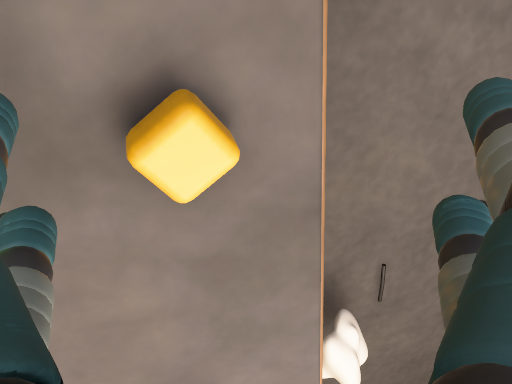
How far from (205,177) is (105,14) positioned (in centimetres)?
8.8

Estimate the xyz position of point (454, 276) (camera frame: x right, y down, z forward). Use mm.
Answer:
(49, 21, 111)

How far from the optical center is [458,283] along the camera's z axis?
0.354 feet

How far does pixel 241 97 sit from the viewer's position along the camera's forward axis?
0.24m

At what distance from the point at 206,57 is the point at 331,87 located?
104.4cm

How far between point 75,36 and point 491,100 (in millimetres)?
175

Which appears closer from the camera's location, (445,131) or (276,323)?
(276,323)

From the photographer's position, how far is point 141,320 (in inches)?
12.29

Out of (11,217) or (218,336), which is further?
(218,336)

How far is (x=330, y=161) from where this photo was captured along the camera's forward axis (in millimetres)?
1356

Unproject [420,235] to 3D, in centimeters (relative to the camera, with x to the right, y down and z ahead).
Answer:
(61.0, 16.1, 165.6)

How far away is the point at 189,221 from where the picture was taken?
0.28m

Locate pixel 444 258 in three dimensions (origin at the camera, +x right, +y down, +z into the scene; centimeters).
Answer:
(5.1, 1.8, 12.1)

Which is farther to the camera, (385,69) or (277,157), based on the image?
(385,69)

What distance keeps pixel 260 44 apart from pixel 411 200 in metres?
1.42

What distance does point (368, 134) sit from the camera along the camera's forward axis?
1.34m

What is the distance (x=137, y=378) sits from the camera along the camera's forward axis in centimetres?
34.5

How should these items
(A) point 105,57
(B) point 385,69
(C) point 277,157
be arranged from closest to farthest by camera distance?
(A) point 105,57
(C) point 277,157
(B) point 385,69

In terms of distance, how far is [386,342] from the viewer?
6.551 ft

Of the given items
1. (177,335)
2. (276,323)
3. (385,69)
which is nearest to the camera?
(177,335)

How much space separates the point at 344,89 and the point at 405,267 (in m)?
0.84

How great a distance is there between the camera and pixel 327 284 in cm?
166.8

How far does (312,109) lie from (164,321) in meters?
0.18
